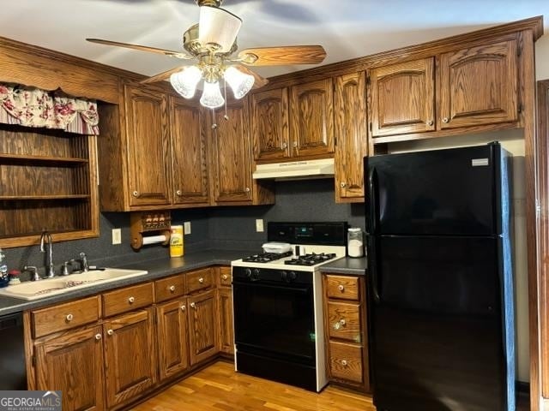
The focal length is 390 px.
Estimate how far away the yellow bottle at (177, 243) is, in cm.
342.0
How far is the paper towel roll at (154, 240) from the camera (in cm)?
326.3
